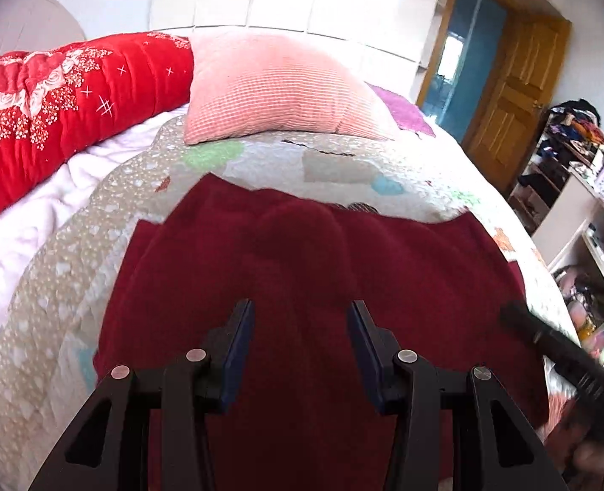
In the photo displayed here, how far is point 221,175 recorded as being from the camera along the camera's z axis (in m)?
0.306

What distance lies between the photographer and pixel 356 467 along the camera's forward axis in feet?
0.360

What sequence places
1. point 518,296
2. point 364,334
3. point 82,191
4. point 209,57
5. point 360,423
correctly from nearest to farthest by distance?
point 364,334
point 360,423
point 518,296
point 82,191
point 209,57

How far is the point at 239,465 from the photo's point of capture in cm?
10.0

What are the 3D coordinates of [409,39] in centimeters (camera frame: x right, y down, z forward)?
(78.2, -148.6, 133.6)

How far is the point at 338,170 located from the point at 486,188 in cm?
35.1

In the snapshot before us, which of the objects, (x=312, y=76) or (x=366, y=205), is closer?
(x=366, y=205)

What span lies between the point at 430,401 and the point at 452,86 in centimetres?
328.5

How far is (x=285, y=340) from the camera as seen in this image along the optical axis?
0.150m

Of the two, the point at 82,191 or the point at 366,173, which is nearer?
the point at 82,191

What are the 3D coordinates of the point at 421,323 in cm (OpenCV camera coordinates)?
(9.1, 5.9, 17.8)

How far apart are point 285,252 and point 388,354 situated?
0.124 m

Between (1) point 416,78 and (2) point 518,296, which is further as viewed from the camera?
(1) point 416,78

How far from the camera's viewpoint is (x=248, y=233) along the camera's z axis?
0.650 ft

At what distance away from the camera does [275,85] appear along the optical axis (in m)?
0.347

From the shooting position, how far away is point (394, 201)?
12.98 inches

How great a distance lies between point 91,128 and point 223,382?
433 mm

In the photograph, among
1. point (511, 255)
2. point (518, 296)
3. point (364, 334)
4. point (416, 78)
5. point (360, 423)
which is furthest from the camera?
point (416, 78)

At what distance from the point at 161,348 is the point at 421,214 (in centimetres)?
32.1

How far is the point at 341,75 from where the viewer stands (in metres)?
0.399

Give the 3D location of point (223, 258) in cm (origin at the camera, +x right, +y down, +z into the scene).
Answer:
(-5.4, 0.9, 17.4)

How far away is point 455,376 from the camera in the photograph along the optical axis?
0.070 metres

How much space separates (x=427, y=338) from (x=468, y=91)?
10.888 feet
